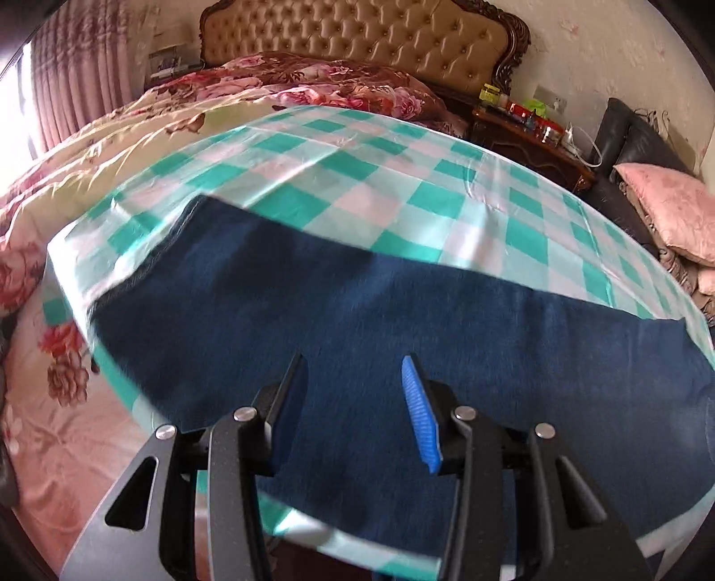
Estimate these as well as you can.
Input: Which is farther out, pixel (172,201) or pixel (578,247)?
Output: Pixel (578,247).
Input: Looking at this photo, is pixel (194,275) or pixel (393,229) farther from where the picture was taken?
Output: Pixel (393,229).
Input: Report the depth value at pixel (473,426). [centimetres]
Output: 6.8 cm.
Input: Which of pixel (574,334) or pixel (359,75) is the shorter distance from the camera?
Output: Pixel (574,334).
